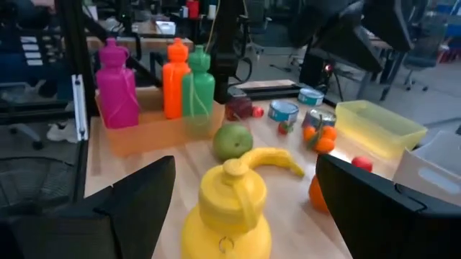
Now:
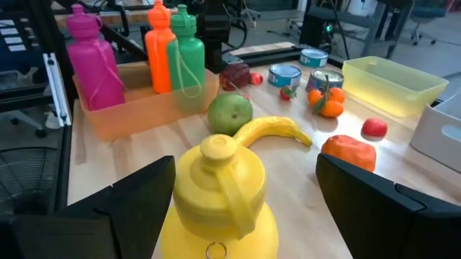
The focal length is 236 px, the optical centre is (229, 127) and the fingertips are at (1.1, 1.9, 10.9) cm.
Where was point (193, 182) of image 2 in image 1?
[215, 190]
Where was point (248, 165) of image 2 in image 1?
[254, 182]
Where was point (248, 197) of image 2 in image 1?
[254, 203]
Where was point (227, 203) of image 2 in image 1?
[240, 206]
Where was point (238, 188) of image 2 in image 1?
[248, 196]
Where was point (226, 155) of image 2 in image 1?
[241, 173]
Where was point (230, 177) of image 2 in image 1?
[242, 188]
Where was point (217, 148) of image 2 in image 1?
[235, 167]
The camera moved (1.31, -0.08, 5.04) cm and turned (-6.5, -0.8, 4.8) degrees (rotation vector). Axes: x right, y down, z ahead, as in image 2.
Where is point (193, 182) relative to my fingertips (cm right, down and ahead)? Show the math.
Match in image 1: (215, 190)
Lens distortion: small
With the camera's turn undone = (215, 190) rotated by (6.5, 0.8, -4.8) degrees = (223, 163)
Disparity in x = 223 - 193 = 30 px
Pixels from centre = 223 - 229 = -6 px
Depth = (focal length * move right - pixels from centre * move ahead) / disparity = (236 * 1.31 - (-6) * 5.04) / 30 = (309.16 - (-30.24)) / 30 = 339.4 / 30 = 11.3 cm
Right of the camera = (x - centre x) * depth / focal length = (193 - 229) * 11.3 / 236 = -1.7 cm
Down from the camera = (y - centre y) * depth / focal length = (182 - 127) * 11.3 / 236 = 2.6 cm
Offset = (right, down, depth) - fingertips = (-1.7, 2.6, 11.3) - (1.1, 1.9, 10.9) = (-2.8, 0.7, 0.4) cm
Between the fingers? maybe
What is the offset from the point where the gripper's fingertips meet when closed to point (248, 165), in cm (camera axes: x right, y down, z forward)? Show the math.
Match in image 1: (254, 182)
Lens distortion: small
With the camera's turn undone = (254, 182) rotated by (6.5, 0.8, -4.8) degrees = (260, 152)
Disparity in y = 152 - 165 = -13 px
Pixels from centre = 152 - 127 = 25 px
Depth = (focal length * move down - pixels from centre * move ahead) / disparity = (236 * (-0.08) - 25 * 5.04) / (-13) = (-18.88 - 126) / (-13) = -144.88 / (-13) = 11.1 cm
Right of the camera = (x - centre x) * depth / focal length = (248 - 229) * 11.1 / 236 = 0.9 cm
Down from the camera = (y - centre y) * depth / focal length = (165 - 127) * 11.1 / 236 = 1.8 cm
Offset = (right, down, depth) - fingertips = (0.9, 1.8, 11.1) - (1.1, 1.9, 10.9) = (-0.2, -0.1, 0.2) cm
Between the fingers? yes
